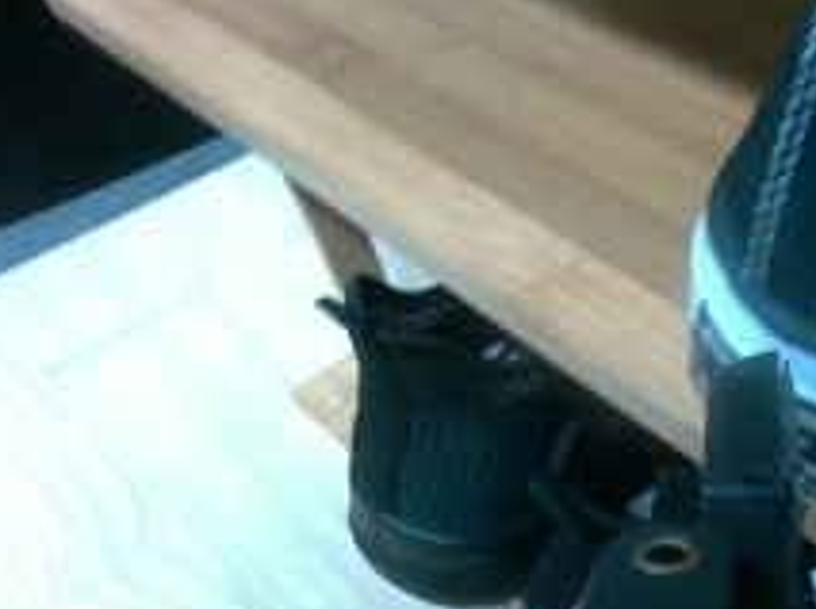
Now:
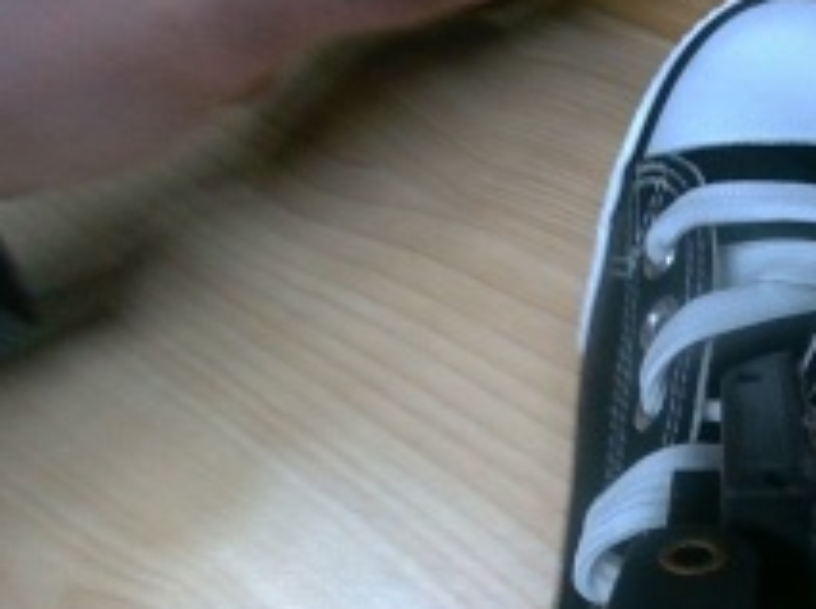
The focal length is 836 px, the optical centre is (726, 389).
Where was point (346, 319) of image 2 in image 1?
out of view
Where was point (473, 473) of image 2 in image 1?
out of view
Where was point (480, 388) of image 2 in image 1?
out of view
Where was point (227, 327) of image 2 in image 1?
out of view
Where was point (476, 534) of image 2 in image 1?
out of view
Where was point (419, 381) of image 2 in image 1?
out of view
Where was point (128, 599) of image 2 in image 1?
out of view
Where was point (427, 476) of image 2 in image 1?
out of view
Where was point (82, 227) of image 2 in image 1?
out of view
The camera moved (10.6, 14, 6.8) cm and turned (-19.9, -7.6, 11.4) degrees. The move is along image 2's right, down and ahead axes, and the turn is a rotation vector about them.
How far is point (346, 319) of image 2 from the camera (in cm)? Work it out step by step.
In image 1: out of view, so can't triangulate
Depth ≈ 21.3 cm
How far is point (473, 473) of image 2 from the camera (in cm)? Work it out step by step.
In image 1: out of view, so can't triangulate
Depth ≈ 19.3 cm
